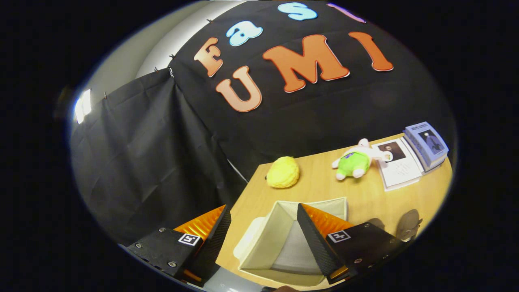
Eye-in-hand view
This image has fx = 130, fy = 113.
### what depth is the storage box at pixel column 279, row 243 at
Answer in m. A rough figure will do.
0.30 m

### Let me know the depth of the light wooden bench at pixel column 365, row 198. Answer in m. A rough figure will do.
0.32 m

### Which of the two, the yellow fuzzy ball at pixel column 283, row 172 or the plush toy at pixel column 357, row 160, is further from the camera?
The yellow fuzzy ball

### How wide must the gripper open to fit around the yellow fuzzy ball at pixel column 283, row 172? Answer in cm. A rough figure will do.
14 cm

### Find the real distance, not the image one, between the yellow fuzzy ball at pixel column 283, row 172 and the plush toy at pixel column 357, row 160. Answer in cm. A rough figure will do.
30 cm

